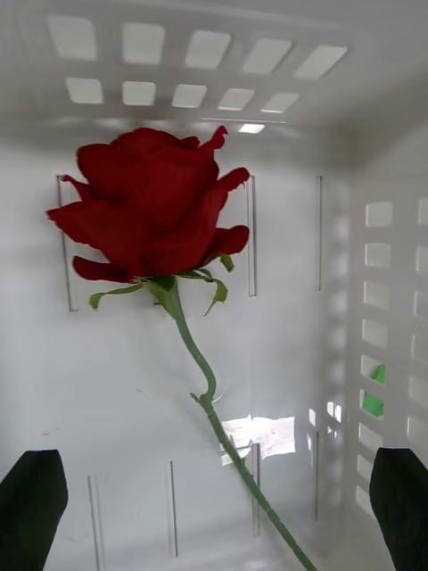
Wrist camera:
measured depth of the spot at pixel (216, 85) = 162 mm
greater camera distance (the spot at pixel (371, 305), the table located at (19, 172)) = not in this picture
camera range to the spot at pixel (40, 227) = 186 mm
